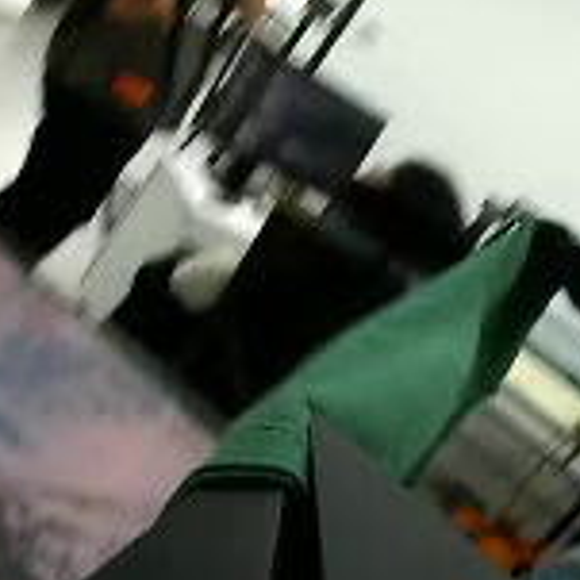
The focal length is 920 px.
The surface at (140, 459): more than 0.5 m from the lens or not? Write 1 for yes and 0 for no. 1
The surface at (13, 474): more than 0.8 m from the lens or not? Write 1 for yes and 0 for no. 1
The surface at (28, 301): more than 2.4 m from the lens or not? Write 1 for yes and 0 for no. 0
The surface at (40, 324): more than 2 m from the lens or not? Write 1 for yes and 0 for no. 0
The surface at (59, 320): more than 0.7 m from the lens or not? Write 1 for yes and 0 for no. 1
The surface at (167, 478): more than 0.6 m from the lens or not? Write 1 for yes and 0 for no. 1
